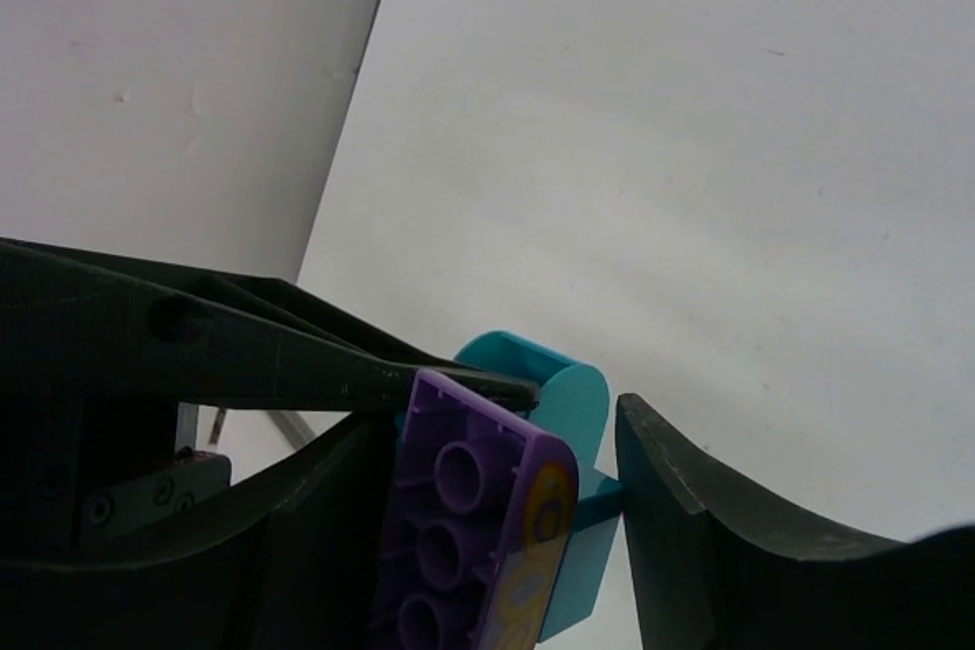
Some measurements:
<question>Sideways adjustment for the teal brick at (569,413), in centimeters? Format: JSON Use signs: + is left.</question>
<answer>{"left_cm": -1.5}</answer>
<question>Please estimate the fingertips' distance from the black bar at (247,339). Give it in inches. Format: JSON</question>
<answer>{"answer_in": 2.3}</answer>
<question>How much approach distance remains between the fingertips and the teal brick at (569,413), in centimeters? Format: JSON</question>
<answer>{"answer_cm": 0.7}</answer>
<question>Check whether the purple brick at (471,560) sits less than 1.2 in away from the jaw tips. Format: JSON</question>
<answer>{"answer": false}</answer>
